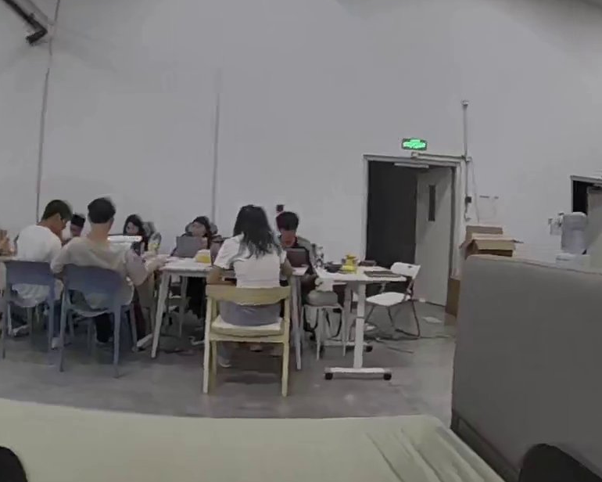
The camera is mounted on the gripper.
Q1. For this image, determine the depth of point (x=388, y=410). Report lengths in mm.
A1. approximately 2573 millimeters

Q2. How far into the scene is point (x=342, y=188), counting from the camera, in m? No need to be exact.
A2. approximately 6.18 meters

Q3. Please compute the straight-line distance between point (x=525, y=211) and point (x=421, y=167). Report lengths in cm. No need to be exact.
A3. approximately 186 centimeters

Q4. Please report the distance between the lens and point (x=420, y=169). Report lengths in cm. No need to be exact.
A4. approximately 708 centimeters

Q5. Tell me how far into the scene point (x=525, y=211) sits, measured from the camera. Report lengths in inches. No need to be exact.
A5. approximately 260 inches

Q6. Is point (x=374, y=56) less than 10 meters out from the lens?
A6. yes

